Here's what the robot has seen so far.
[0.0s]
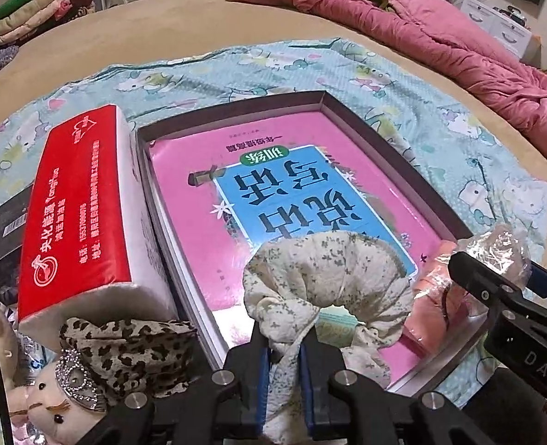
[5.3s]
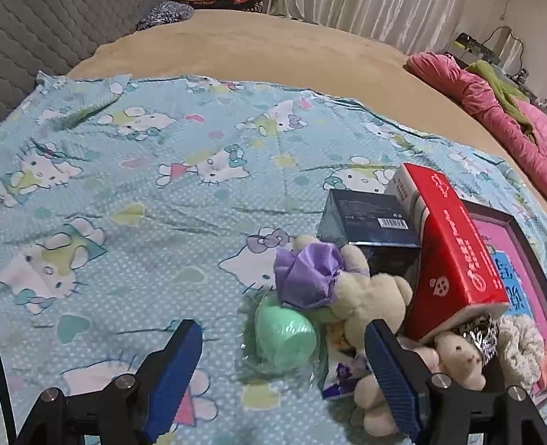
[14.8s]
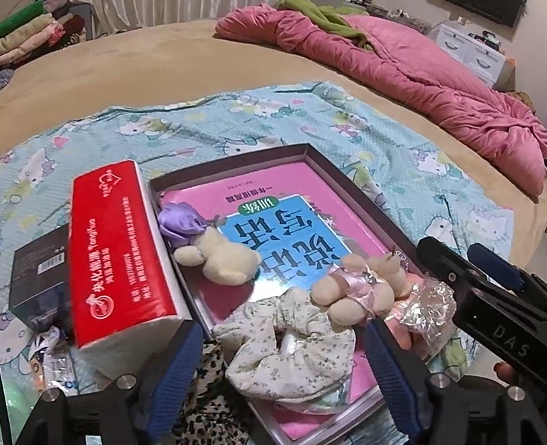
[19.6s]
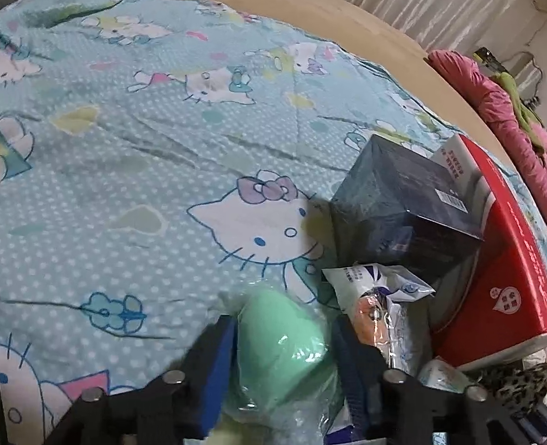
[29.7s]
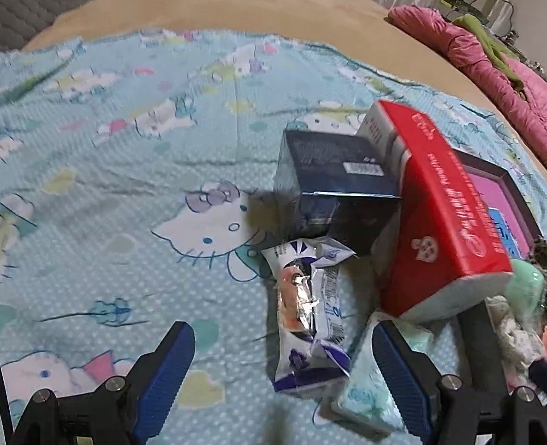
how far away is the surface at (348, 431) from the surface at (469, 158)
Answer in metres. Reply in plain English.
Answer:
0.367 m or so.
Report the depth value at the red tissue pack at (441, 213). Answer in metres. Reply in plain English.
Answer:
Roughly 0.154 m from the viewpoint.
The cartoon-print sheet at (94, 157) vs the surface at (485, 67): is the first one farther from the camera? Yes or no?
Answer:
no
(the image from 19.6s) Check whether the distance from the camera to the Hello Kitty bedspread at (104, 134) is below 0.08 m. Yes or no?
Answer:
no
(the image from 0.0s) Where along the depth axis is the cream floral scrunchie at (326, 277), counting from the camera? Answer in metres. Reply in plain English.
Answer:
Estimated at 0.112 m.
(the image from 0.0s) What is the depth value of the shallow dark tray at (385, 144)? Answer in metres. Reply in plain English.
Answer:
0.267 m.
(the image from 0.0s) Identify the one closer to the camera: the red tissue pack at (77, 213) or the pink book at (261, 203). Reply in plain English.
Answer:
The red tissue pack is in front.
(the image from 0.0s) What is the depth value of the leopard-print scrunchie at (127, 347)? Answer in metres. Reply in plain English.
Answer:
Roughly 0.106 m from the viewpoint.
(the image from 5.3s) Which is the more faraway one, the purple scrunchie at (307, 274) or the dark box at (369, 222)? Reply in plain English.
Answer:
That would be the dark box.
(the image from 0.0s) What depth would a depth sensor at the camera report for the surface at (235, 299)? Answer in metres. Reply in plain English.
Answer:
About 0.183 m from the camera.
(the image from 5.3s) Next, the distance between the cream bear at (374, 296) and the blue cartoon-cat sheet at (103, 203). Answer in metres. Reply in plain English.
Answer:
Straight line: 0.275 m.
